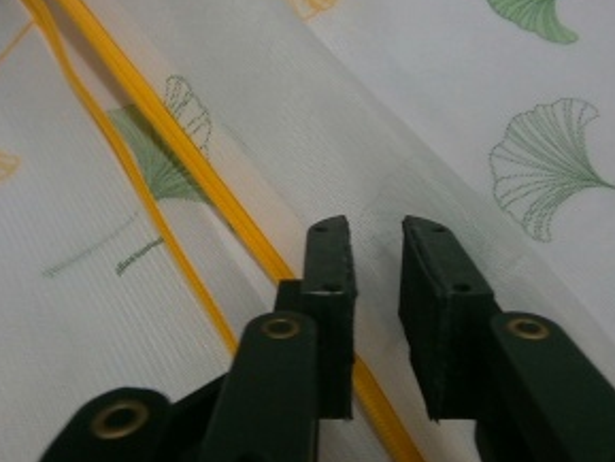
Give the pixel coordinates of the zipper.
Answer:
(167, 124)

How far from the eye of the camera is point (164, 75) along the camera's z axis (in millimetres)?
137

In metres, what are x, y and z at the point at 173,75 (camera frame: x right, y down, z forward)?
(-0.038, -0.045, 0.135)

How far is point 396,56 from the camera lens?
15.1cm

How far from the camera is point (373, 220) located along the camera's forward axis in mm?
107

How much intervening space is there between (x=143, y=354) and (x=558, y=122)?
137mm

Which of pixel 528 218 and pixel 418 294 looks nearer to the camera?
pixel 418 294

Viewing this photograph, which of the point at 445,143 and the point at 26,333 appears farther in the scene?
the point at 445,143

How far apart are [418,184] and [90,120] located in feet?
0.305

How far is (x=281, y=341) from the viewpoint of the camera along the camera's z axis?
0.064 metres

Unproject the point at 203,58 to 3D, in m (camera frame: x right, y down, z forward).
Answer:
(-0.030, -0.049, 0.133)

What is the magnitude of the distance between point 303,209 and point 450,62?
82 millimetres

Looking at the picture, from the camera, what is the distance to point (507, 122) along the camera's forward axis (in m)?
0.141

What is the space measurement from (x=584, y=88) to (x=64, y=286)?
16.6 cm

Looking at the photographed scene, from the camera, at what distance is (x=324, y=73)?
144mm

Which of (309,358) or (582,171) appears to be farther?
(582,171)

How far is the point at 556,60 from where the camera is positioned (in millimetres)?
154

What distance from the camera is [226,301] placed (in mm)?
112
